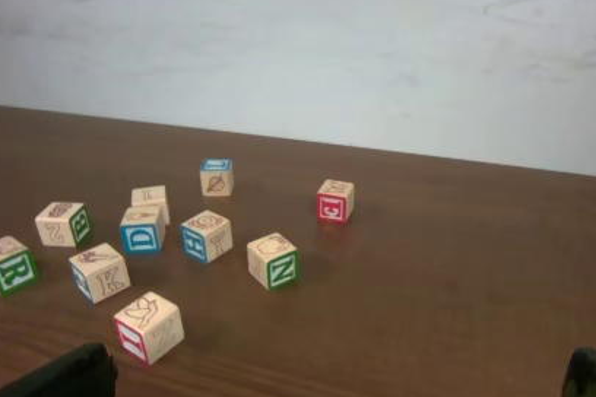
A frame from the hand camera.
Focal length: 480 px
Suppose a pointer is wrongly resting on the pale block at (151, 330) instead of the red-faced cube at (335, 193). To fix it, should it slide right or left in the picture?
right
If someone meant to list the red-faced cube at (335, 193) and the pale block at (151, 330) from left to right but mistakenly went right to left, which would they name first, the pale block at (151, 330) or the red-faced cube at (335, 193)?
the red-faced cube
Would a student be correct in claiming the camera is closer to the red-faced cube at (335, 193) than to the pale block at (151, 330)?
no
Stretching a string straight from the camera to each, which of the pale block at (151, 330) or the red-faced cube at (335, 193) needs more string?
the red-faced cube
